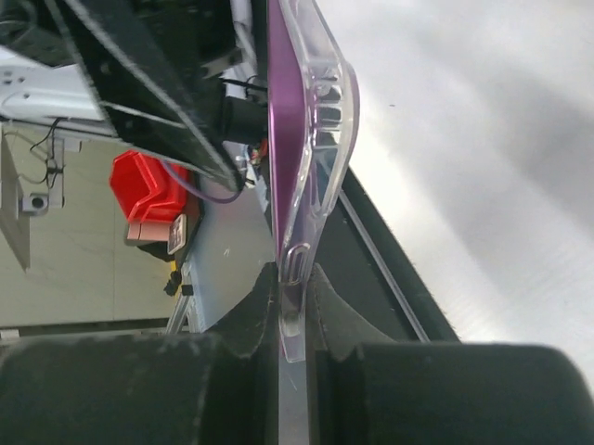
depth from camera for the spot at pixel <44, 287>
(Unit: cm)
about 243.0 centimetres

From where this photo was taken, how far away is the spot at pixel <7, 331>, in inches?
about 86.4 inches

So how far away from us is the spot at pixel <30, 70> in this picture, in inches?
about 15.8 inches

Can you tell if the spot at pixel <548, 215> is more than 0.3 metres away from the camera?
no

